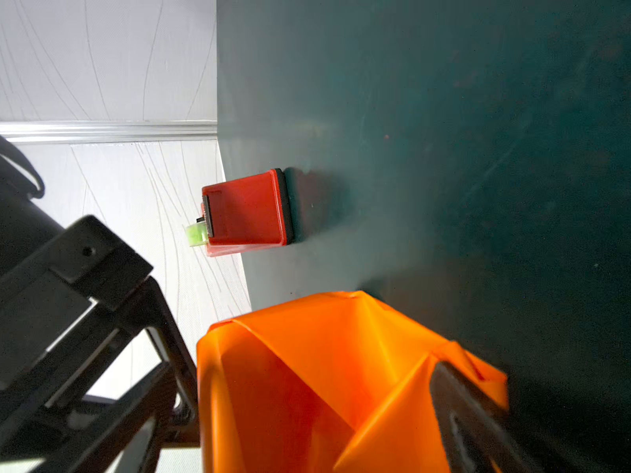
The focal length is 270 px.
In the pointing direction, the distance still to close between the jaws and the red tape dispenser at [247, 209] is 13.0 centimeters.
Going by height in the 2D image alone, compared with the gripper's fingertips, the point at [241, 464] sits lower.
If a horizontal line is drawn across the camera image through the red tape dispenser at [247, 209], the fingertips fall below it.
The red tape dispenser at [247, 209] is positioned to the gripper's left.
